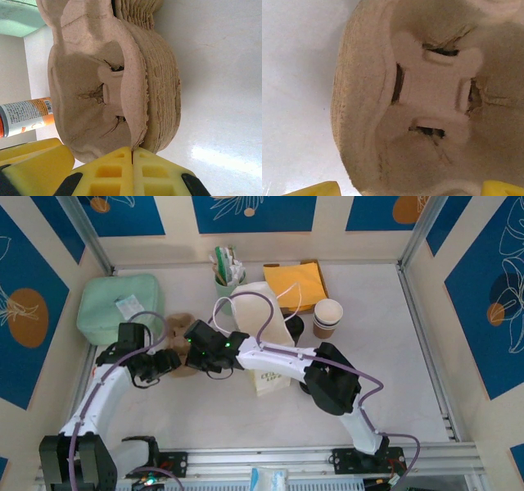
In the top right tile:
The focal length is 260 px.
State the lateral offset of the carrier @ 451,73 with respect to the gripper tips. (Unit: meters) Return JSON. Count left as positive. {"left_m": -0.024}
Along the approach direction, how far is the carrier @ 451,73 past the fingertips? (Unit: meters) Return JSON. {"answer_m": 0.072}
